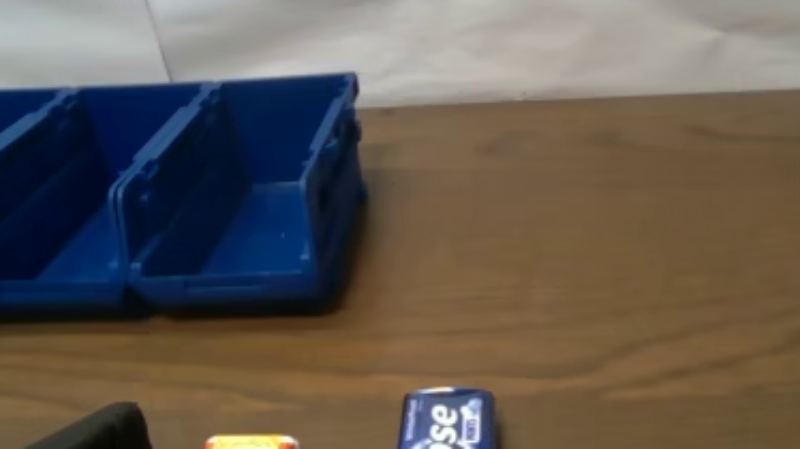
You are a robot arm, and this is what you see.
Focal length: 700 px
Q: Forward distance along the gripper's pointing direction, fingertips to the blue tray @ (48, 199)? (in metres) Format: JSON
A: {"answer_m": 0.300}
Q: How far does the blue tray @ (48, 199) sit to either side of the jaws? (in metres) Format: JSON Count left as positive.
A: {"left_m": 0.279}
